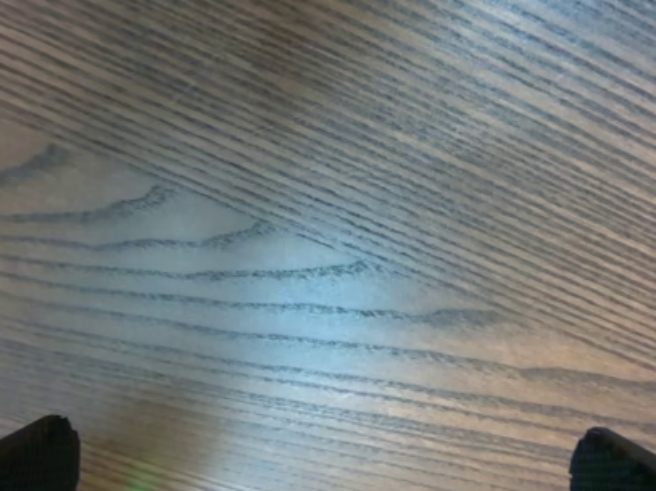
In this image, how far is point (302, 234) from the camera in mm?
158

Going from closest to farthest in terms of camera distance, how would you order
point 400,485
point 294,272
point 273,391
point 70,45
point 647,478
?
1. point 647,478
2. point 70,45
3. point 294,272
4. point 273,391
5. point 400,485

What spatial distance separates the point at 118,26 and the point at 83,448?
0.542 feet

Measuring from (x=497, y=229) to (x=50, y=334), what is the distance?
0.154 m

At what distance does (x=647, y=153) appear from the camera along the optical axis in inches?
5.58

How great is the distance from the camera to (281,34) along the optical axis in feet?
0.433

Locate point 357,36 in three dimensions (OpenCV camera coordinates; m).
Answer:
(0.007, -0.052, 0.132)

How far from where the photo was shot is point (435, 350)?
177 millimetres

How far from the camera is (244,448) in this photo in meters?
0.205

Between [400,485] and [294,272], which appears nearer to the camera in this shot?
[294,272]

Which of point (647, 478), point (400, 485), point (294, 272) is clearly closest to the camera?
point (647, 478)

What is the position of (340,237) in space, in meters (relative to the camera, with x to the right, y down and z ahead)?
(0.004, -0.002, 0.158)

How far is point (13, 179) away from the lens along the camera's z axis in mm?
154

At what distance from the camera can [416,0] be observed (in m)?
0.127

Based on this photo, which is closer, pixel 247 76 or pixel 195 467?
pixel 247 76

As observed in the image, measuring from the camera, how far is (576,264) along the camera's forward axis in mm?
159

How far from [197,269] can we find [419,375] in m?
0.085

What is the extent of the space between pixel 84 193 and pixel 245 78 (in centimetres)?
6.1

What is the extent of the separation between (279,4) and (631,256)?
12.4 centimetres

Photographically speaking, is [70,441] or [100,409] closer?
[70,441]

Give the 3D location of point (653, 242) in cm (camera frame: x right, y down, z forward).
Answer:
(9.7, -0.1, 15.4)

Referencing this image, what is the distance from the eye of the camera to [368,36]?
0.131 m

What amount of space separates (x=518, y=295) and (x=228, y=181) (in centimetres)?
9.6
